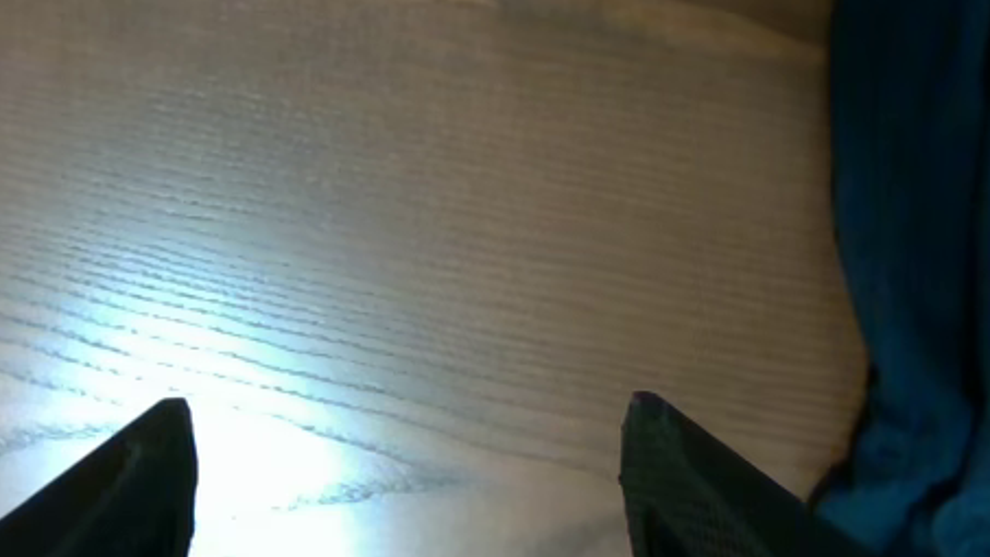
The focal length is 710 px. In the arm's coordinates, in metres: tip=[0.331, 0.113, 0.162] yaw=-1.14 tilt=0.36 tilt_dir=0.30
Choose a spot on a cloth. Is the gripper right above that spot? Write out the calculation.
Cloth: pixel (967, 492)
Where the gripper would land: (383, 251)
Gap right in the image ~ 0.214 m
Gap up in the image ~ -0.084 m
Image right, in the arm's axes = (cos(yaw), sin(yaw)) = (cos(-1.14), sin(-1.14)) = (0.418, -0.909)
Image up, in the arm's axes = (-sin(yaw), cos(yaw)) = (0.909, 0.418)
Move = gap right * image right + gap up * image up = 0.214 * (0.418, -0.909) + (-0.084) * (0.909, 0.418) = (0.013, -0.230) m
New position = tip + move = (0.331, 0.113) + (0.013, -0.230) = (0.344, -0.117) m
Distance to move = sqrt(0.013**2 + (-0.230)**2) = 0.230 m
Lined up (within 0.02 m)? 0.230 >= 0.02, so no
